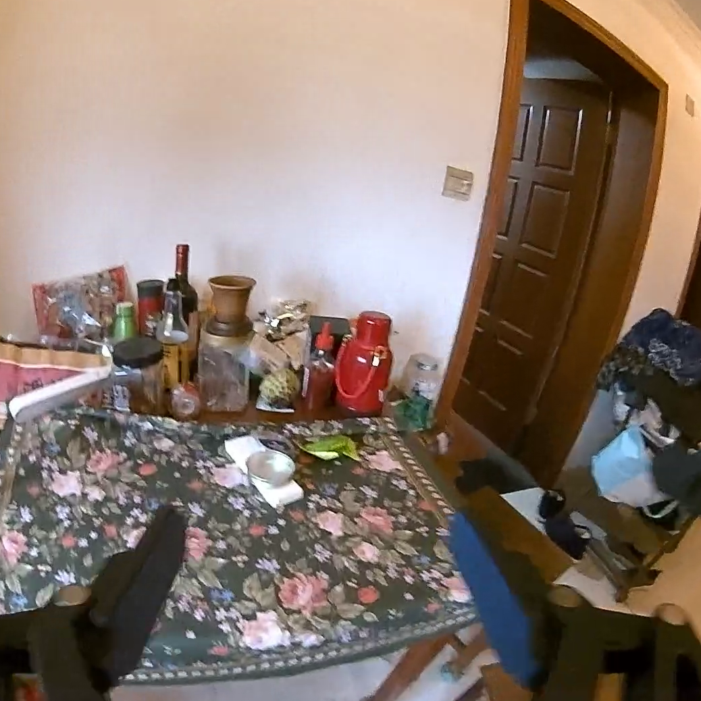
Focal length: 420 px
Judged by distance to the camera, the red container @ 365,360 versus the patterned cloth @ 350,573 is farther.
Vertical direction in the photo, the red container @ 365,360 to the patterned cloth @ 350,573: down.
